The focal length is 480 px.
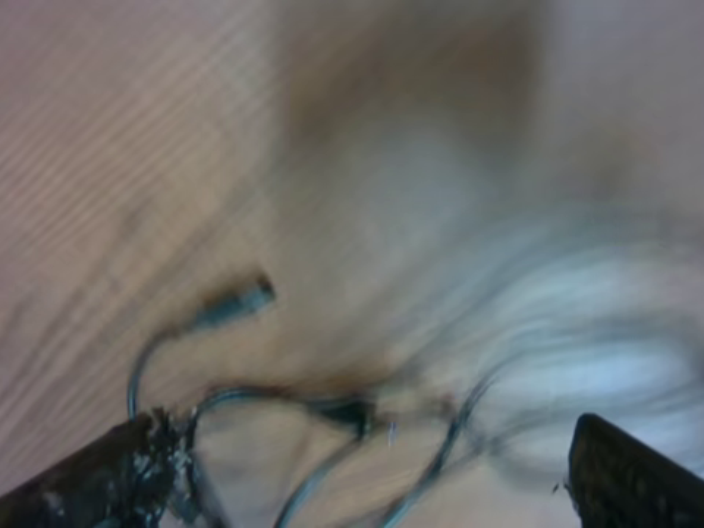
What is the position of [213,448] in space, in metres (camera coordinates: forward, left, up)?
(0.296, 0.084, -0.113)

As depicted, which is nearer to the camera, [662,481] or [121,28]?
[662,481]

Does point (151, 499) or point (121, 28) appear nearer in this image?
point (151, 499)

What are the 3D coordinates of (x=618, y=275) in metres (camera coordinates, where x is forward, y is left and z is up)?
(0.194, -0.112, -0.005)

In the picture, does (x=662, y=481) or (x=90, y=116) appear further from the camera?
(x=90, y=116)

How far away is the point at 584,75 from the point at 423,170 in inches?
2.57

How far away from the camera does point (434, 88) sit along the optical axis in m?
0.17

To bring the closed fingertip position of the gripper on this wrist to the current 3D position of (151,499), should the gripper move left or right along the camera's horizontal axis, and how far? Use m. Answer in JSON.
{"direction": "left", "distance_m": 0.041}

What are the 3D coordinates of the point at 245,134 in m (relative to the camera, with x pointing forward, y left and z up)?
(0.190, 0.042, 0.051)

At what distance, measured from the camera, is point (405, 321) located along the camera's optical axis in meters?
0.22

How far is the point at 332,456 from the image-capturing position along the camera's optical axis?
28.3cm

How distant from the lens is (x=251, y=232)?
21.2 cm

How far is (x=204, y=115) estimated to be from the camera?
188 millimetres

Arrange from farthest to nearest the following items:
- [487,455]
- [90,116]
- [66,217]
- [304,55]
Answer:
[487,455]
[66,217]
[90,116]
[304,55]

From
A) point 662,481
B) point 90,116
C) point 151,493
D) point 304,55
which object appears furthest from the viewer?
point 90,116

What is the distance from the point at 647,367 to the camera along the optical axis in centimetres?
21.5

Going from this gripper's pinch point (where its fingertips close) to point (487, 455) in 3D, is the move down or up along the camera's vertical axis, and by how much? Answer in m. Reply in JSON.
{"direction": "down", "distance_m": 0.073}

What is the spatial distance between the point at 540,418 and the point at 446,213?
0.13m

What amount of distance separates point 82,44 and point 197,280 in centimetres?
10.6

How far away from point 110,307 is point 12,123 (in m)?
0.09

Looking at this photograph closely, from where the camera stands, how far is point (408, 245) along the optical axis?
0.20 meters

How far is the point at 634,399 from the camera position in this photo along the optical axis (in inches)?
8.91

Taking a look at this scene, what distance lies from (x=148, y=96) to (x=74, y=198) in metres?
0.07

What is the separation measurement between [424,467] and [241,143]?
0.21 meters

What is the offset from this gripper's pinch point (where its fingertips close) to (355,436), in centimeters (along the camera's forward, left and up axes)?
(17.6, 0.3, -6.3)

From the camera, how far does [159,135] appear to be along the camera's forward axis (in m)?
0.20

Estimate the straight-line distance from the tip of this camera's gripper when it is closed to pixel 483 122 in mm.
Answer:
124
